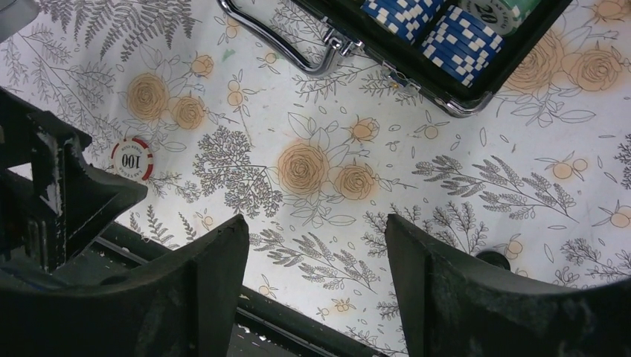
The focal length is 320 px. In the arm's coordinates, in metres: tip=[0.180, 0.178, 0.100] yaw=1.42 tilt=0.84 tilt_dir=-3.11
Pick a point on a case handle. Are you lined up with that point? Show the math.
Case handle: pixel (340, 46)
Going straight down, the gripper lands at: (344, 199)
Error right in the picture ≈ 0.002 m
Error up in the picture ≈ 0.101 m
Picture right, in the arm's axes = (cos(yaw), sin(yaw)) = (cos(1.42), sin(1.42)) = (0.150, 0.989)
Picture up, in the arm's axes = (-sin(yaw), cos(yaw)) = (-0.989, 0.150)
Move = error right · picture right + error up · picture up = 0.002 · (0.150, 0.989) + 0.101 · (-0.989, 0.150) = (-0.100, 0.017) m
Goal = tip + move = (0.180, 0.178) + (-0.100, 0.017) = (0.080, 0.195) m
Distance to move = √((-0.100)² + 0.017²) = 0.101 m
Lined up (within 0.02 m)? 0.101 ≥ 0.02, so no
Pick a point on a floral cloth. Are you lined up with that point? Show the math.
Floral cloth: pixel (290, 149)
Going straight down, the gripper lands at: (344, 199)
Error right in the picture ≈ -0.042 m
Error up in the picture ≈ 0.038 m
Picture right, in the arm's axes = (cos(yaw), sin(yaw)) = (cos(1.42), sin(1.42)) = (0.150, 0.989)
Picture up, in the arm's axes = (-sin(yaw), cos(yaw)) = (-0.989, 0.150)
Move = error right · picture right + error up · picture up = -0.042 · (0.150, 0.989) + 0.038 · (-0.989, 0.150) = (-0.044, -0.036) m
Goal = tip + move = (0.180, 0.178) + (-0.044, -0.036) = (0.136, 0.142) m
Distance to move = √((-0.044)² + (-0.036)²) = 0.057 m
Lined up (within 0.02 m)? 0.057 ≥ 0.02, so no
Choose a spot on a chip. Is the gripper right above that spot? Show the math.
Chip: pixel (132, 156)
Going straight down, the gripper lands at: (344, 199)
Error right in the picture ≈ -0.182 m
Error up in the picture ≈ 0.034 m
Picture right, in the arm's axes = (cos(yaw), sin(yaw)) = (cos(1.42), sin(1.42)) = (0.150, 0.989)
Picture up, in the arm's axes = (-sin(yaw), cos(yaw)) = (-0.989, 0.150)
Move = error right · picture right + error up · picture up = -0.182 · (0.150, 0.989) + 0.034 · (-0.989, 0.150) = (-0.061, -0.175) m
Goal = tip + move = (0.180, 0.178) + (-0.061, -0.175) = (0.119, 0.003) m
Distance to move = √((-0.061)² + (-0.175)²) = 0.185 m
Lined up (within 0.02 m)? 0.185 ≥ 0.02, so no
